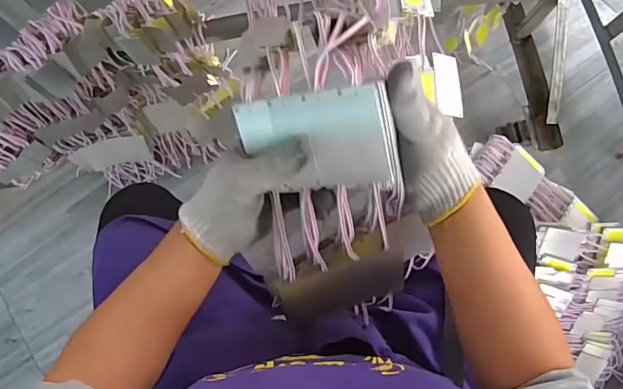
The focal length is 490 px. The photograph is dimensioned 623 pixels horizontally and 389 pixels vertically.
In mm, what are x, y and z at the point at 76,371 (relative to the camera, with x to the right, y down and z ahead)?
(-191, 144, 340)

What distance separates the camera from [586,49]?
998 mm

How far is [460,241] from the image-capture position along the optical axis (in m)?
0.400

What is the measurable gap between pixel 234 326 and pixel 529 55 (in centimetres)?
76.0

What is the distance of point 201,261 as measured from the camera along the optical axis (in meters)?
0.398

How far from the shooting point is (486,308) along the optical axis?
38.6cm

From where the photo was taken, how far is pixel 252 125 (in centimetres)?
38.7

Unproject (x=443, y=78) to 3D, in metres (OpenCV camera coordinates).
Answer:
(0.144, -0.127, 0.506)

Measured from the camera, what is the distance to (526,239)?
609 mm

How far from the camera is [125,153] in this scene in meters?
0.874

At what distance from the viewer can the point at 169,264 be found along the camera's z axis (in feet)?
1.255

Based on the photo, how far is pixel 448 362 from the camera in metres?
0.502

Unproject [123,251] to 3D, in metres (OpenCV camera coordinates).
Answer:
(-0.235, 0.072, 0.573)
